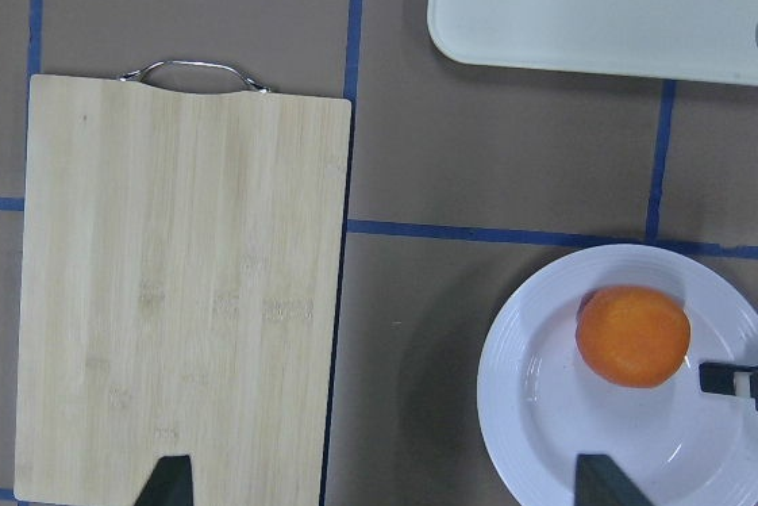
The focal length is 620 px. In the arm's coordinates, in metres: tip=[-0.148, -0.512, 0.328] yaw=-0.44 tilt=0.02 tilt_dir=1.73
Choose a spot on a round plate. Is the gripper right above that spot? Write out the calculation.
Round plate: at (684, 443)
Where the gripper would land: (351, 282)
Error right in the picture: about 0.262 m
Error up in the picture: about -0.131 m
Picture right, in the arm's axes = (cos(yaw), sin(yaw)) = (cos(-0.44), sin(-0.44)) = (0.905, -0.426)
Picture up, in the arm's axes = (-sin(yaw), cos(yaw)) = (0.426, 0.905)
Move = error right * picture right + error up * picture up = 0.262 * (0.905, -0.426) + (-0.131) * (0.426, 0.905) = (0.181, -0.230) m
Target = tip + move = (-0.148, -0.512) + (0.181, -0.230) = (0.033, -0.742) m
Distance to move = sqrt(0.181^2 + (-0.230)^2) = 0.293 m
Lined up (within 0.02 m)? 0.293 >= 0.02, so no
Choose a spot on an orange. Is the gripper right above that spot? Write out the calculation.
Orange: at (633, 334)
Where the gripper would land: (351, 282)
Error right in the picture: about 0.197 m
Error up in the picture: about -0.032 m
Picture right, in the arm's axes = (cos(yaw), sin(yaw)) = (cos(-0.44), sin(-0.44)) = (0.905, -0.426)
Picture up, in the arm's axes = (-sin(yaw), cos(yaw)) = (0.426, 0.905)
Move = error right * picture right + error up * picture up = 0.197 * (0.905, -0.426) + (-0.032) * (0.426, 0.905) = (0.165, -0.113) m
Target = tip + move = (-0.148, -0.512) + (0.165, -0.113) = (0.017, -0.625) m
Distance to move = sqrt(0.165^2 + (-0.113)^2) = 0.200 m
Lined up (within 0.02 m)? 0.200 >= 0.02, so no
